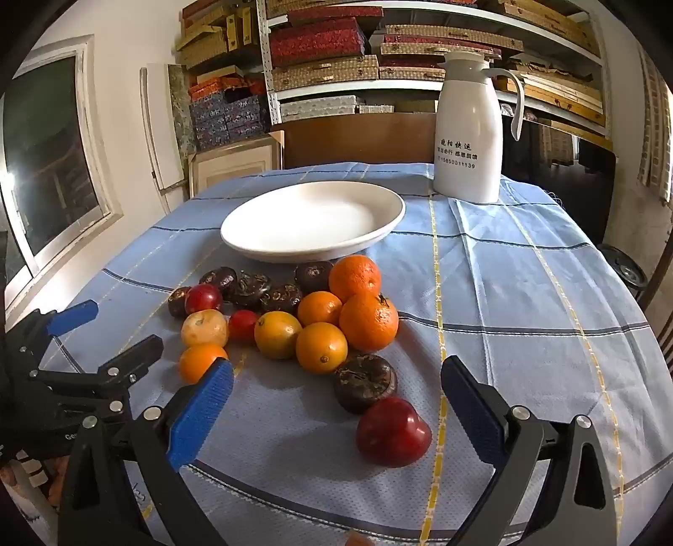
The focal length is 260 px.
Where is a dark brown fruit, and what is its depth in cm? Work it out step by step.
Pixel: (365, 380)
Endpoints: (336, 397), (391, 365)
Apparent size = √((391 - 336)² + (397 - 365)²) = 64 px
Physical size ≈ 4.0 cm
Distance = focal length × physical size / apparent size = 260 × 4.0 / 64 = 16.2 cm
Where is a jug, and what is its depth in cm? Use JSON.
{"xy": [468, 131], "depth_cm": 34.9}
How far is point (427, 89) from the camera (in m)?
0.892
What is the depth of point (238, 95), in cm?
121.8
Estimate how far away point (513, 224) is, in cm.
34.4
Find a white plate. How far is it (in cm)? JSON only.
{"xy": [311, 220], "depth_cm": 38.1}
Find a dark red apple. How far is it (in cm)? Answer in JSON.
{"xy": [393, 437], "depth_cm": 11.0}
